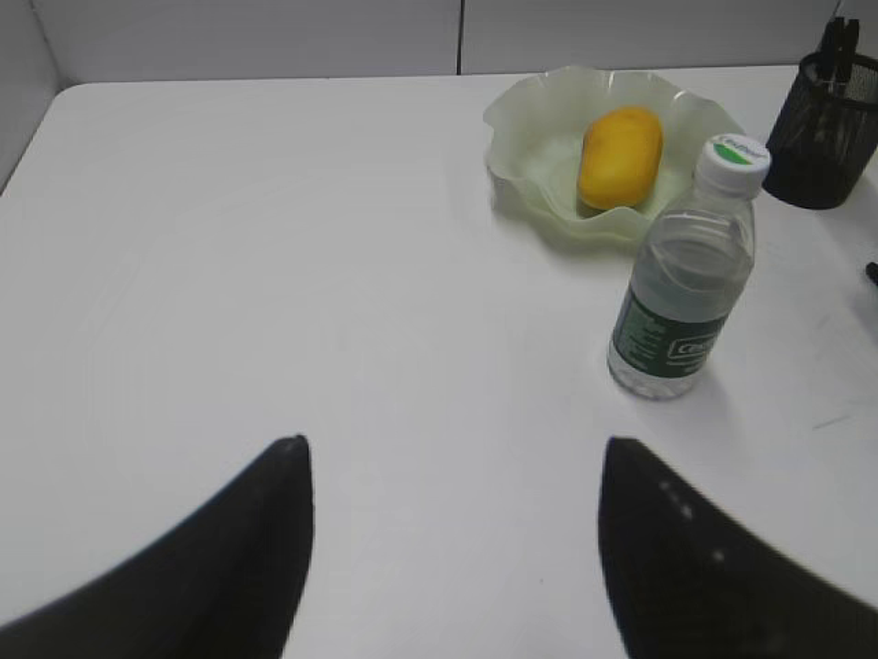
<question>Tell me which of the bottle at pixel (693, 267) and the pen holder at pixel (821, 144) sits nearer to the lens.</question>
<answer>bottle</answer>
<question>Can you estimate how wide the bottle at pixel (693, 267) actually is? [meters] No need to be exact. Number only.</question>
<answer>0.06</answer>
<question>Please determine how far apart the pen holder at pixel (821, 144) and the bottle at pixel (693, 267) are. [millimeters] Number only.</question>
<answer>267</answer>
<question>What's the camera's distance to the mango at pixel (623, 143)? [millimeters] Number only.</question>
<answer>534</answer>
